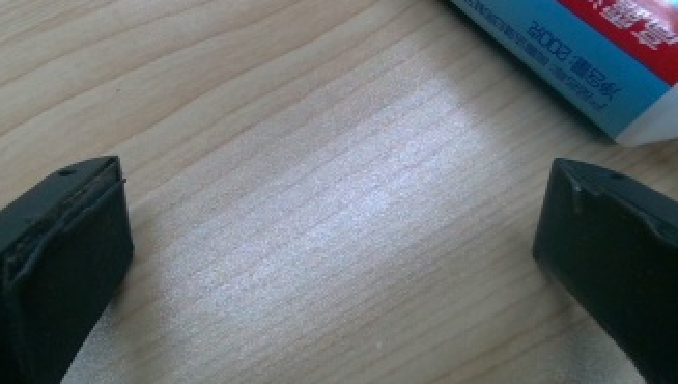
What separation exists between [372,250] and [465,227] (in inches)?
0.90

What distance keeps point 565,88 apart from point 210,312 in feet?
0.32

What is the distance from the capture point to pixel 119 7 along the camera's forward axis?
12.2 centimetres

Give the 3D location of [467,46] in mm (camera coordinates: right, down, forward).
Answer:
(36, -40, 127)

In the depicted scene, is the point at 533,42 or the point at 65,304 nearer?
the point at 65,304

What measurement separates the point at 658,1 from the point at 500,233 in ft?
0.18

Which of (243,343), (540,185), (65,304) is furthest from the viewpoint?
(540,185)

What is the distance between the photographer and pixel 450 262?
4.08 inches

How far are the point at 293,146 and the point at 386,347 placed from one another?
5.1cm

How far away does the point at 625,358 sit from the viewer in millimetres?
100

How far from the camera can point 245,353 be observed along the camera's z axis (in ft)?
0.30

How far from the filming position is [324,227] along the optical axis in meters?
0.10

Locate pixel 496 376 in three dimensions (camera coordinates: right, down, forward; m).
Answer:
(0.032, 0.038, 0.096)

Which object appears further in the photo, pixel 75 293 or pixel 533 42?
pixel 533 42

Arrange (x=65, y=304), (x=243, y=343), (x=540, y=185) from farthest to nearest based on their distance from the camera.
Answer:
(x=540, y=185)
(x=243, y=343)
(x=65, y=304)

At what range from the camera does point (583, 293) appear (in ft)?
0.26

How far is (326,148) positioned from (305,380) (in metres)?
0.05

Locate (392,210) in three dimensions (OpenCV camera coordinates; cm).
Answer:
(1.2, 0.4, 10.7)

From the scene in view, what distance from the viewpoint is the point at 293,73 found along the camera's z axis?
0.12 metres

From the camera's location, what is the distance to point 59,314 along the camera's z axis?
0.06 meters

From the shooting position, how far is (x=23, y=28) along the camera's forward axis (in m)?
0.12

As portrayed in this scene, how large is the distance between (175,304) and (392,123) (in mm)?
68
